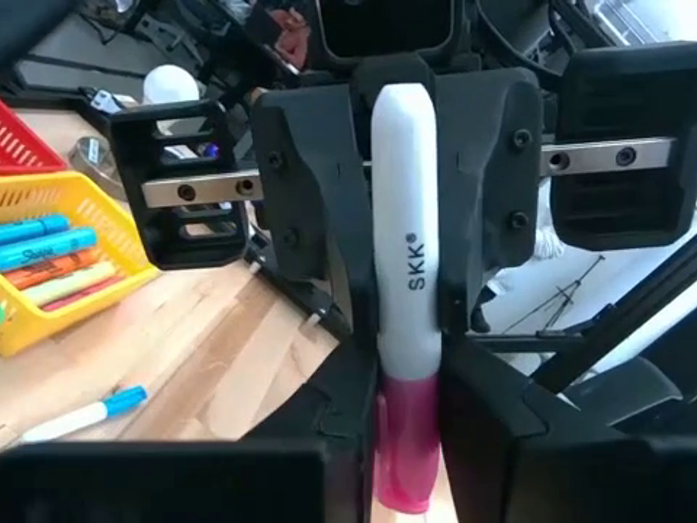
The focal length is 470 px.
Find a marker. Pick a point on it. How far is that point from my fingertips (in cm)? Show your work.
Where the fingertips would meet: at (406, 348), depth: about 11.0 cm
Marker: at (404, 130), depth: about 7.6 cm
Forward = object depth - fingertip depth = 7.6 - 11.0 = -3.4 cm
Right of the fingertips: about -0.3 cm
Down from the fingertips: about -4.1 cm
Total distance = sqrt(forward^2 + right^2 + down^2) = sqrt((-3.4)^2 + (-0.3)^2 + (-4.1)^2) = 5.3 cm
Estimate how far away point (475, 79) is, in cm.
13.0
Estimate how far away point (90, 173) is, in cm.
50.8
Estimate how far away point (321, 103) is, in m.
0.129
